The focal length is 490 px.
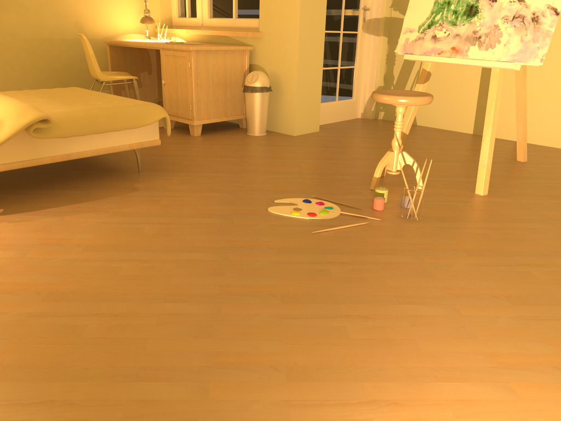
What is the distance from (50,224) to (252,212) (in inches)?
37.1

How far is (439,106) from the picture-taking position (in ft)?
15.6

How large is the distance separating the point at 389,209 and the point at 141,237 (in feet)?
4.13

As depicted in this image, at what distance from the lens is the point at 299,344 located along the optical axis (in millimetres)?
1435

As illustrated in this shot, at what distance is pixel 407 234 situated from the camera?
224 centimetres

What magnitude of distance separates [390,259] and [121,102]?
6.22ft

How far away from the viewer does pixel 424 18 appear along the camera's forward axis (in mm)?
3127

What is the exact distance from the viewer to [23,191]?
2.64 meters

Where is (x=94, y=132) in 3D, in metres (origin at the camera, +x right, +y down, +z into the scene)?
(-1.01, -0.42, 2.64)

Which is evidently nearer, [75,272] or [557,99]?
[75,272]

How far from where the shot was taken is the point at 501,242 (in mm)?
2199

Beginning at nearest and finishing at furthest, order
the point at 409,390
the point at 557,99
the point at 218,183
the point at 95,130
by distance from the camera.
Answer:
1. the point at 409,390
2. the point at 95,130
3. the point at 218,183
4. the point at 557,99

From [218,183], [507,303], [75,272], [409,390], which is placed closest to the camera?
[409,390]

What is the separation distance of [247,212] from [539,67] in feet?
10.1

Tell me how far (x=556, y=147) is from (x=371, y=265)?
9.99 feet

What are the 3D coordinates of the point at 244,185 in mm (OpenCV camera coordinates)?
(-216, -151, 2877)

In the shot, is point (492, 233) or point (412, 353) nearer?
point (412, 353)

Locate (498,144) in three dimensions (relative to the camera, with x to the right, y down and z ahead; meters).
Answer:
(1.88, -0.57, 4.18)

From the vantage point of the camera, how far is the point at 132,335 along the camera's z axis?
1.45 metres

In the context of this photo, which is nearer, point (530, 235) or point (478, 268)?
point (478, 268)

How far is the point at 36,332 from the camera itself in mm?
1451

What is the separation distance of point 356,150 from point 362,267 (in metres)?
2.02

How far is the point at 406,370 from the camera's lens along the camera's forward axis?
1340 millimetres
